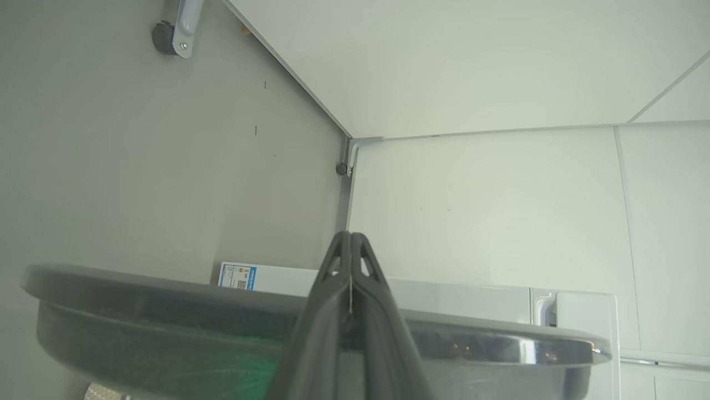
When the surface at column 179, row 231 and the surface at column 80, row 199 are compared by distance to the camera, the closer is the surface at column 80, row 199.
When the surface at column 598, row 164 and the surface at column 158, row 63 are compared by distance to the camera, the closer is the surface at column 158, row 63.
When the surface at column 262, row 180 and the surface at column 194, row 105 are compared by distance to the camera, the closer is the surface at column 194, row 105.
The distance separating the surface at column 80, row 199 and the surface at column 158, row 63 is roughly 295 millimetres.
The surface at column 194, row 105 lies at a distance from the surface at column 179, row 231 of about 275 millimetres.
